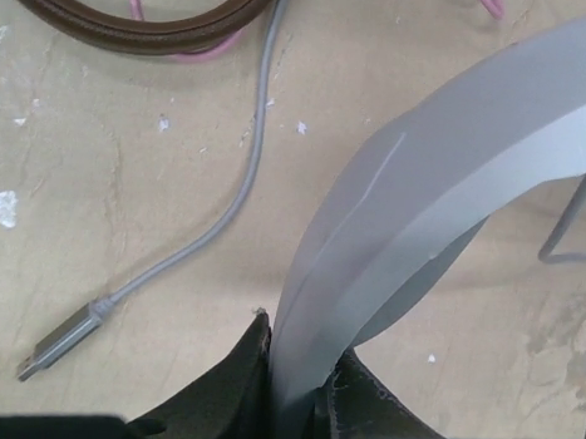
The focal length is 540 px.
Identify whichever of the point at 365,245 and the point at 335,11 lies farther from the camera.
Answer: the point at 335,11
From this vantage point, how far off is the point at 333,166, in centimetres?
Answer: 30.1 cm
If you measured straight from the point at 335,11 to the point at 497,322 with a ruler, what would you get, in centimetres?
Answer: 21.7 cm
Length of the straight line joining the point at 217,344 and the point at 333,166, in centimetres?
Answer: 11.7 cm
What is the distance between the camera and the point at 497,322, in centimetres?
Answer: 34.3 cm
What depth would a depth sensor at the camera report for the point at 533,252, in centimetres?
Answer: 34.3 cm
